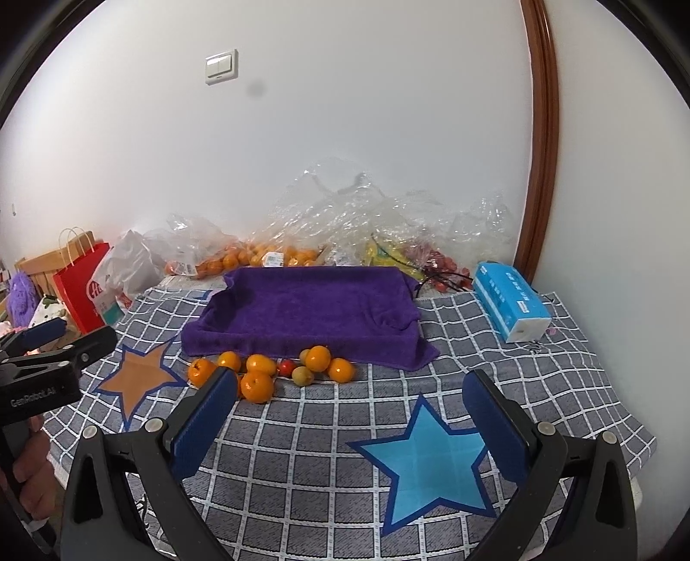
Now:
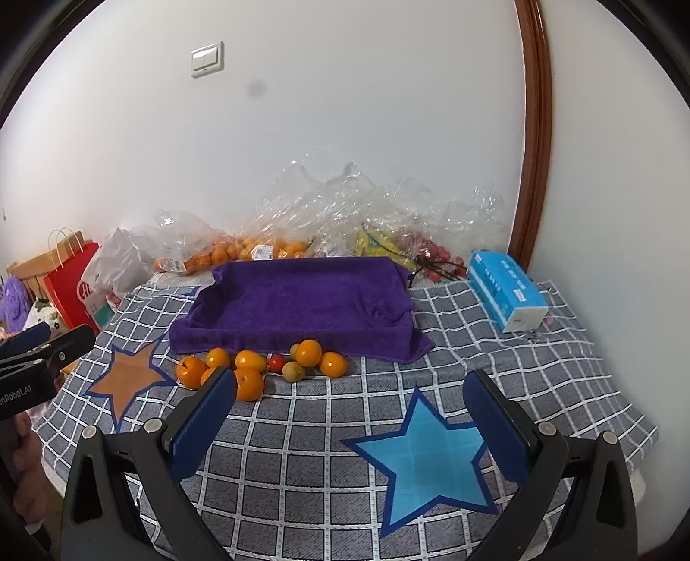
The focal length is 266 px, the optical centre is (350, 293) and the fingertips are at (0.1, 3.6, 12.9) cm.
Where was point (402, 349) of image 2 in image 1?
[408, 357]
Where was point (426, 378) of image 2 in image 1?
[430, 385]
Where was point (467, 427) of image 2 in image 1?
[468, 432]
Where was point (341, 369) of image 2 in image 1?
[349, 375]
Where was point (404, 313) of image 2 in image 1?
[410, 322]
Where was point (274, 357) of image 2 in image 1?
[284, 362]
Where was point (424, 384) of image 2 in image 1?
[428, 391]
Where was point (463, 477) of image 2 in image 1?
[464, 481]
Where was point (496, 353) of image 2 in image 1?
[498, 363]
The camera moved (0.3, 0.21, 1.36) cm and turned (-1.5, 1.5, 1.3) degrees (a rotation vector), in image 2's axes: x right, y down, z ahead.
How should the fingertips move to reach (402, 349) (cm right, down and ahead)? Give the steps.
Match in image 1: (408, 357)
Lens distortion: small
With the camera's turn undone = (408, 357) rotated by (1.5, -1.5, -1.3) degrees = (402, 348)
Parallax in y = 348 - 349 = -1 px, too small to triangulate
Depth ≈ 33.5 cm
Right of the camera ≈ 6.7 cm
Down from the camera ≈ 7.2 cm
Offset = (right, down, depth) - fingertips = (6.7, 7.2, 33.5) - (0.1, 3.6, 12.9) = (6.6, 3.6, 20.6) cm
Is that point where the fingertips would close? no
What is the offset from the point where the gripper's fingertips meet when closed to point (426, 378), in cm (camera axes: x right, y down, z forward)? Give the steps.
Match in image 1: (430, 385)
Lens distortion: small
With the camera's turn undone = (430, 385) rotated by (1.5, -1.5, -1.3) degrees = (424, 375)
Parallax in y = 375 - 378 = -3 px, too small to triangulate
Depth ≈ 29.7 cm
Right of the camera ≈ 9.1 cm
Down from the camera ≈ 10.1 cm
Offset = (right, down, depth) - fingertips = (9.1, 10.1, 29.7) - (0.1, 3.6, 12.9) = (9.0, 6.5, 16.8) cm
Is that point where the fingertips would close? no
